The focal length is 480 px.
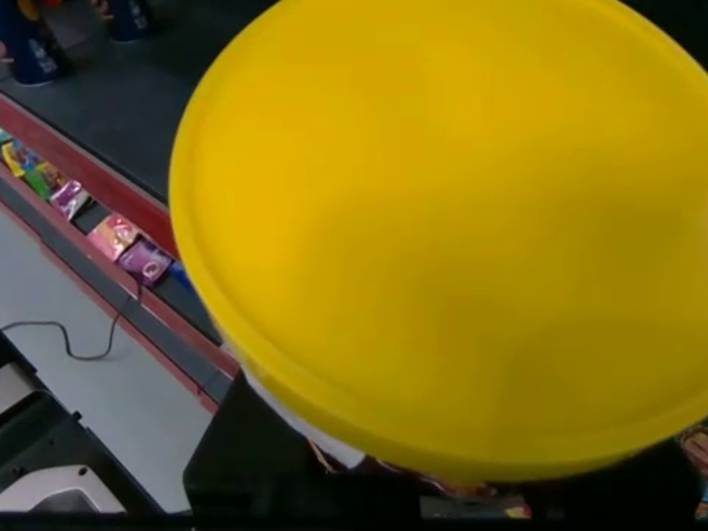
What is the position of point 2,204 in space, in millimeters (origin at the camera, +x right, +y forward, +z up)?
(-1219, 1721, 212)

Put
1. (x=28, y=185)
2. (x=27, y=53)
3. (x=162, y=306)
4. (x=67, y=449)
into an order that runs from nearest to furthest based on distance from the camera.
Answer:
(x=67, y=449), (x=27, y=53), (x=162, y=306), (x=28, y=185)

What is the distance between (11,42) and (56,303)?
115.7 cm

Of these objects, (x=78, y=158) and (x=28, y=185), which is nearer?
(x=78, y=158)

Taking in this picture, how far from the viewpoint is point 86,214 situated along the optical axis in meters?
1.05

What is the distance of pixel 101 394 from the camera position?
4.400 ft

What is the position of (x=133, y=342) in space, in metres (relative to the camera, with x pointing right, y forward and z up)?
(-0.632, 1.406, -0.222)

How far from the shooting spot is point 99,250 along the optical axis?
99.6 cm

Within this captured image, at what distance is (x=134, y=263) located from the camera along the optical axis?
94.6cm

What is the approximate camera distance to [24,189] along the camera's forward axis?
1.13m

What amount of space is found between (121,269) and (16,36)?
486 mm

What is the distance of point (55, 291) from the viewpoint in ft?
5.06

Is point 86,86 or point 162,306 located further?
point 162,306

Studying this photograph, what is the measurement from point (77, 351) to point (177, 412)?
38.7 cm

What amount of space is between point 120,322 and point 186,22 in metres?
0.95

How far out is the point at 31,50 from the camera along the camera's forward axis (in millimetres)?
570

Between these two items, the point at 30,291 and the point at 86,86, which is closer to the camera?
the point at 86,86

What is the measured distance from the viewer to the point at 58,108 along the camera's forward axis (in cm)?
55.9

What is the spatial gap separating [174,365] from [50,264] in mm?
673

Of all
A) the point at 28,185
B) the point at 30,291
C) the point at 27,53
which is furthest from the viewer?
the point at 30,291

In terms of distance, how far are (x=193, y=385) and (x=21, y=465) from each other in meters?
0.79

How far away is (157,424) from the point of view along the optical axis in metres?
1.27

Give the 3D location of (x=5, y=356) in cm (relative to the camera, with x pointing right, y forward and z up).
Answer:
(-36.0, 51.2, -9.4)
